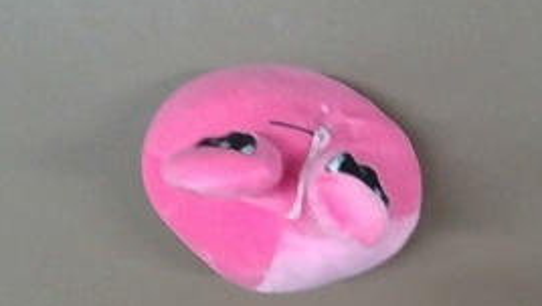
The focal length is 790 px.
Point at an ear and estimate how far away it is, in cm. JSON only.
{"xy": [213, 169], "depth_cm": 41.5}
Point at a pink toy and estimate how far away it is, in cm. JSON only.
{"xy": [280, 175], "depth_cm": 43.8}
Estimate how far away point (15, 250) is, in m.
0.621
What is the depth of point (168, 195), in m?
0.505
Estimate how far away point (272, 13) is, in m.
0.563
